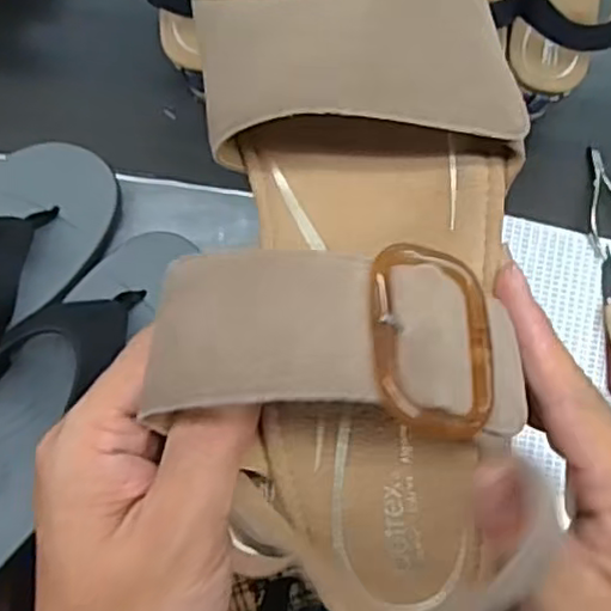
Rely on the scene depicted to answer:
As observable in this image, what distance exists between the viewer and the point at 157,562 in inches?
7.85

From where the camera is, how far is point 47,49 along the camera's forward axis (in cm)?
66.9

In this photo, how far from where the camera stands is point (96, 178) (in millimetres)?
570

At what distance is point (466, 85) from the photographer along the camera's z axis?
0.214 m

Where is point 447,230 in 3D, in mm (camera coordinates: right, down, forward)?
(46, -23, 236)

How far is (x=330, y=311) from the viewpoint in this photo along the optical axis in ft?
0.611

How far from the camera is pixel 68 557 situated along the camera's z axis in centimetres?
20.5

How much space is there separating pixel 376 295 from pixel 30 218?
405 mm

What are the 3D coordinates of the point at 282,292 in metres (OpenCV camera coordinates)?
(-0.005, -0.003, 0.188)

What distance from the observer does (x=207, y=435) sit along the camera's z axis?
0.208 meters

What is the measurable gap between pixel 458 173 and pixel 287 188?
2.31 inches

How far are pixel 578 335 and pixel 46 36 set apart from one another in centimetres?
50.5

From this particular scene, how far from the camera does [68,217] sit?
0.556 meters

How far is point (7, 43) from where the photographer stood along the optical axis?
0.653 m

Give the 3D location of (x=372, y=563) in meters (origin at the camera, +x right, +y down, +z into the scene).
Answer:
(0.022, 0.082, 0.234)

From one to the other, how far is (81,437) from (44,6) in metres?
0.559
